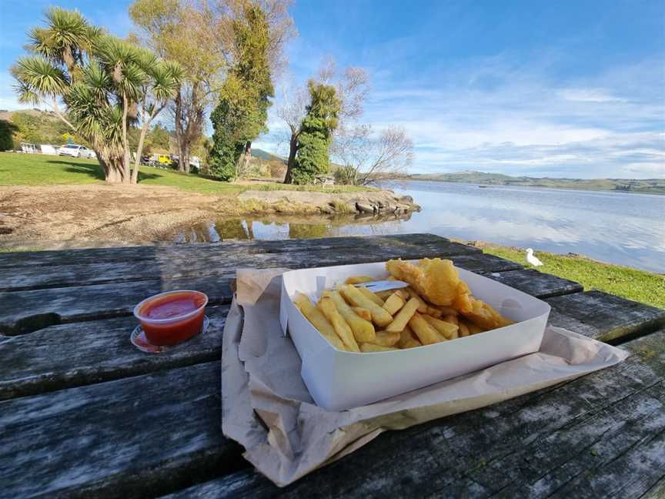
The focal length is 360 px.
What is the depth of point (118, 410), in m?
0.250
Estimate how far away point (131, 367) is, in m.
0.293
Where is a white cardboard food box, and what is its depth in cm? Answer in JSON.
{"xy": [409, 363], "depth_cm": 24.6}
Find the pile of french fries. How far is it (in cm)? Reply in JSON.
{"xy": [381, 319], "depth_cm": 28.6}
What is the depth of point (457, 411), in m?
0.252
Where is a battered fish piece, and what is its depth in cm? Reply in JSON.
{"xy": [446, 289], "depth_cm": 30.8}
